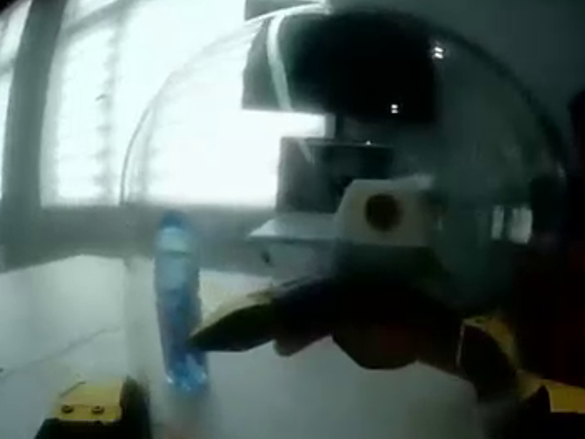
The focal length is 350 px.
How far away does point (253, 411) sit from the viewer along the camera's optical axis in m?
0.338

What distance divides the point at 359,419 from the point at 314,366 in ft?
0.439

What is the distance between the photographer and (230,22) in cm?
143.6

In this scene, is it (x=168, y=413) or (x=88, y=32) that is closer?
(x=168, y=413)

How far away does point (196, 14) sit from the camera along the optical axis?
1.492 metres

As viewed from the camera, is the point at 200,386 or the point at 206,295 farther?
the point at 206,295

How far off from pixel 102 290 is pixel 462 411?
2.669 ft

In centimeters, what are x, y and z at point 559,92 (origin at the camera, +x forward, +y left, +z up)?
(95.5, -95.8, 48.7)

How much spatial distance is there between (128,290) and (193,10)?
4.603 feet

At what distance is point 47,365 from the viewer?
1.259 feet

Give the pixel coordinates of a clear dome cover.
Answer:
(343,230)

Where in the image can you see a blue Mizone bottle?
(178, 305)

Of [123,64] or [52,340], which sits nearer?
[52,340]

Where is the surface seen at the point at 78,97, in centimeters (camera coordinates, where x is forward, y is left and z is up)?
(172.9, 129.2, 72.6)

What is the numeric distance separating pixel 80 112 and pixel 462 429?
2.193 m

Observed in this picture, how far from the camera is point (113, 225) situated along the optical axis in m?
1.647

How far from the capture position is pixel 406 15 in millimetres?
1145

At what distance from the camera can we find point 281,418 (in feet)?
1.070

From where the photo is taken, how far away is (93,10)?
1.717m
